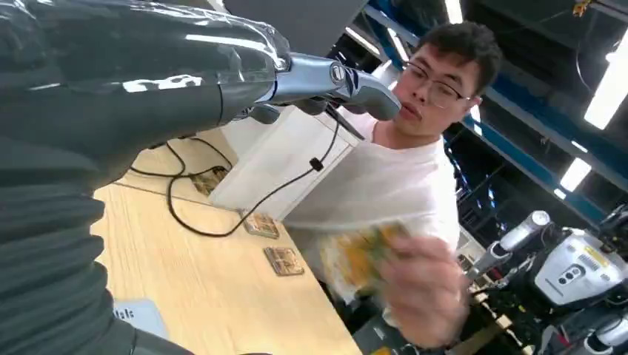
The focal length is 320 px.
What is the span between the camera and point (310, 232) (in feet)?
2.593

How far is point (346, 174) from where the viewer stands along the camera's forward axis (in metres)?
0.759

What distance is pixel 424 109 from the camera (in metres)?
0.652

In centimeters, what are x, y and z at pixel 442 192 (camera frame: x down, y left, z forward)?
(2.8, -27.7, 68.6)

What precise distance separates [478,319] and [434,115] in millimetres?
1576

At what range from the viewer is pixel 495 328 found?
167.7cm

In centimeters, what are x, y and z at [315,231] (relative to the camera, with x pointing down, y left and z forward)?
(12.5, -0.6, 78.5)

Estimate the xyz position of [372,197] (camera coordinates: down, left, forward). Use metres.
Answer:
(0.039, -0.136, 0.726)

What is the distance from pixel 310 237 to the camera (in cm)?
78.8

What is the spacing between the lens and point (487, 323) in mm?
1738

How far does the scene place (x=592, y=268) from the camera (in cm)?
146.8

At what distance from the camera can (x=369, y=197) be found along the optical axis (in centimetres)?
72.9

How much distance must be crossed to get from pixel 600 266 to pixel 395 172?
1420mm

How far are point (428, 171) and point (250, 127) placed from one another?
450 millimetres

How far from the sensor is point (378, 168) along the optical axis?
729 mm

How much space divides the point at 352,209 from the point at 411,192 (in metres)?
0.139
